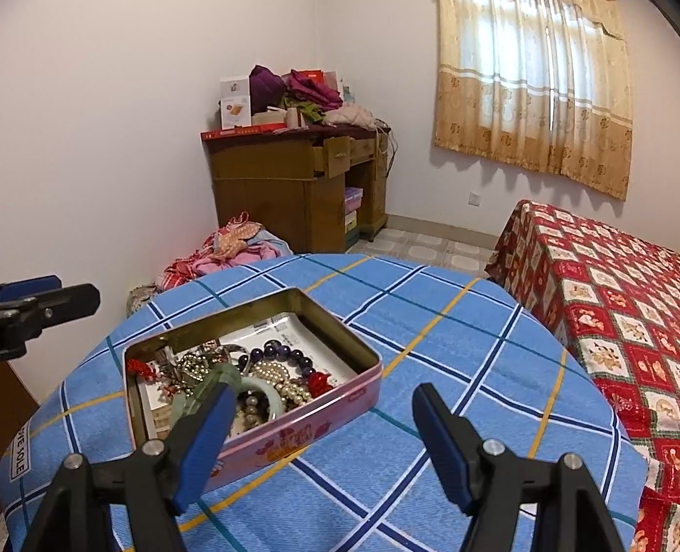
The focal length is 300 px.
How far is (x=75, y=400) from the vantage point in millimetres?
195

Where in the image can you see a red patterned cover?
(624, 308)

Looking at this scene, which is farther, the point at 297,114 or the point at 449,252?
the point at 449,252

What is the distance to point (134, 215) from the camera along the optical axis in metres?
1.002

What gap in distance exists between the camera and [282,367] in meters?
0.257

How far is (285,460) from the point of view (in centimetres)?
19.1

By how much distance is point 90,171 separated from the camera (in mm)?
759

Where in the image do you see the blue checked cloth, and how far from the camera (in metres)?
[452, 347], 0.294 metres

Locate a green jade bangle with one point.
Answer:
(270, 391)

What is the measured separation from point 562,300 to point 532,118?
1.742m

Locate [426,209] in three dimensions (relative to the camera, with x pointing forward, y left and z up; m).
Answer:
(2.201, -0.658, 0.512)

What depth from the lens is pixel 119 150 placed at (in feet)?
2.794

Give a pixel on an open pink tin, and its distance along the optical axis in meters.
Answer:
[344,408], 0.211 meters

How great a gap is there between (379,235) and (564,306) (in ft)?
6.049

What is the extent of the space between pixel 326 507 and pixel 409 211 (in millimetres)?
2278

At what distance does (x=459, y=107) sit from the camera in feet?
5.543

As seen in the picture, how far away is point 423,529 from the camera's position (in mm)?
139

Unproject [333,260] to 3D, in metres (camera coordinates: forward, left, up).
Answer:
(0.462, 0.010, 0.023)

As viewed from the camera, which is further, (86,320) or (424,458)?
(86,320)

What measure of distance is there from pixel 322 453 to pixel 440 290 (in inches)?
10.51

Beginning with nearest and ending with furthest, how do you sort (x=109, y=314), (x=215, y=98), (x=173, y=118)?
(x=109, y=314) → (x=173, y=118) → (x=215, y=98)
